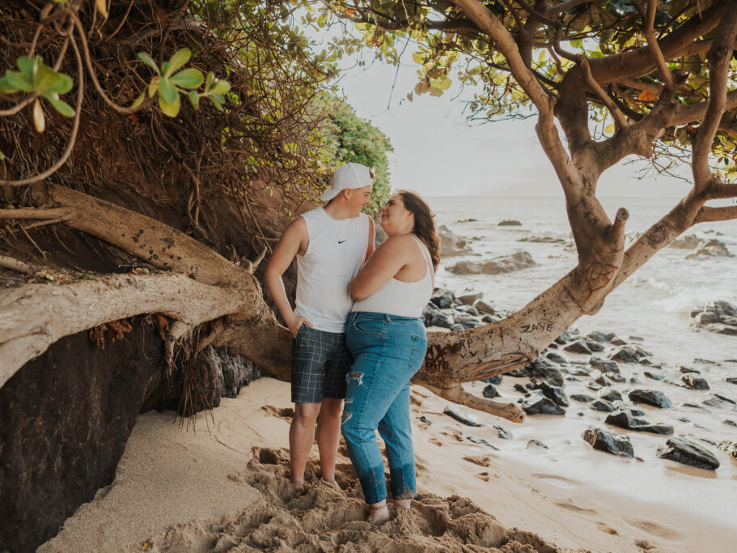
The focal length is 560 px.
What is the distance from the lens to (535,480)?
4.81 metres

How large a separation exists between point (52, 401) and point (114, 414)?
59cm

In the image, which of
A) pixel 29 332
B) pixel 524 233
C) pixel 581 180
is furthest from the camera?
pixel 524 233

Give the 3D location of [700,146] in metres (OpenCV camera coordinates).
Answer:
(2.14, -0.84, 3.66)

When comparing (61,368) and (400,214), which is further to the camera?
(400,214)

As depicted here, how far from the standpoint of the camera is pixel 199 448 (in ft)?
12.1

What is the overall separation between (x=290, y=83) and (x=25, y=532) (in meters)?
3.35

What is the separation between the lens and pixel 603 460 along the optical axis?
545 centimetres

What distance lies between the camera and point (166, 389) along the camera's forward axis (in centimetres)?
405

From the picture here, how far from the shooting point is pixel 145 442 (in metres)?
3.62

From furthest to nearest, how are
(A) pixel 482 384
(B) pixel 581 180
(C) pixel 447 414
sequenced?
(A) pixel 482 384 > (C) pixel 447 414 > (B) pixel 581 180

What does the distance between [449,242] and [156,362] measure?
19.5 metres

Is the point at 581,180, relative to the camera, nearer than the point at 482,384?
Yes

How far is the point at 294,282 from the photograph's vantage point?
598 cm

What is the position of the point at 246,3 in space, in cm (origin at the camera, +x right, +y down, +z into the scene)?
(-84, -187, 382)

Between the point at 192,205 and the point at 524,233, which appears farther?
the point at 524,233

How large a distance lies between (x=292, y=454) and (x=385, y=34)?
3.37 m

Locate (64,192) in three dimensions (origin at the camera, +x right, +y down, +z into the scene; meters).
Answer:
(-1.80, -0.50, 3.27)

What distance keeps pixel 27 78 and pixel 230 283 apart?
7.94 feet

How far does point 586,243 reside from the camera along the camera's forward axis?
3.92 metres

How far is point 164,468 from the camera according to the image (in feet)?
11.1

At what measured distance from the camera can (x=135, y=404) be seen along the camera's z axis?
11.2 feet

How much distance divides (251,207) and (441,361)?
226cm
